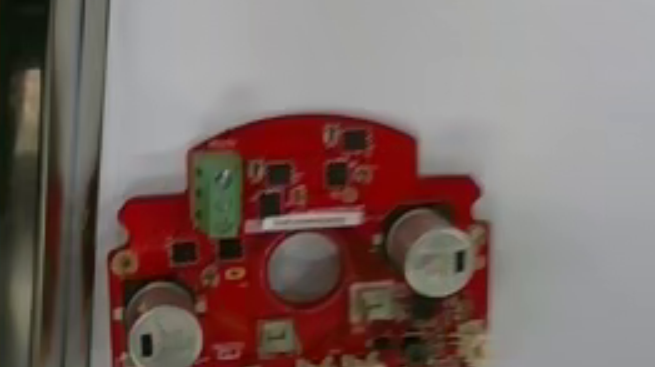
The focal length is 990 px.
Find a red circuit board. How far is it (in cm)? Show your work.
Pixel: (263, 355)
Opposite edges: (111, 297), (486, 297)
Size in the image = 486 - 111 = 375 px
Physical size ≈ 9.1 cm
Distance = focal length × physical size / size in the image = 990 × 9.1 / 375 = 24.0 cm
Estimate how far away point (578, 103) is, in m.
0.236
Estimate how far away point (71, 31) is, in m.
0.194
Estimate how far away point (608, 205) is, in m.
0.247
